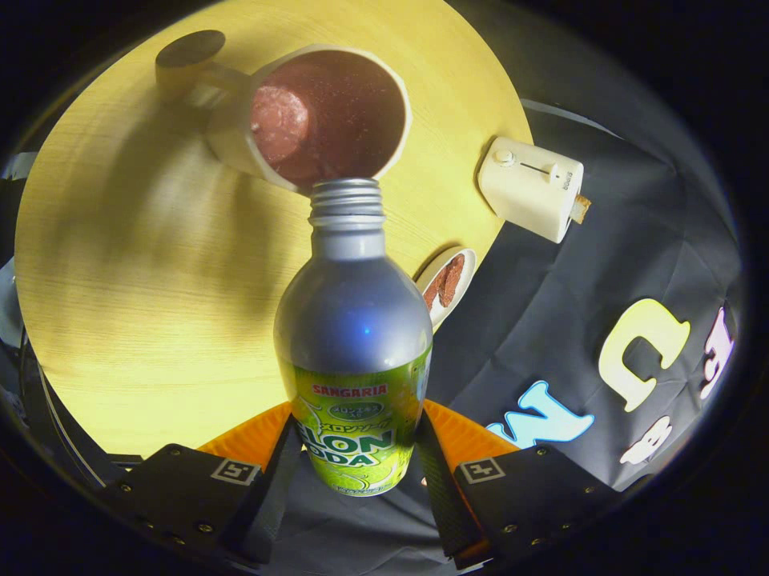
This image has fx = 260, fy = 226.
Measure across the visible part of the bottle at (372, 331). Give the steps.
Physical size ≈ 5.9 cm
Edge pixels: (277, 356), (429, 317)
Size in the image = √((429 - 277)² + (356 - 317)²) = 157 px
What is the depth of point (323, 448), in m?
0.103
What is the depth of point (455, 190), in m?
0.380
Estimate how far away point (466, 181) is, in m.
0.383
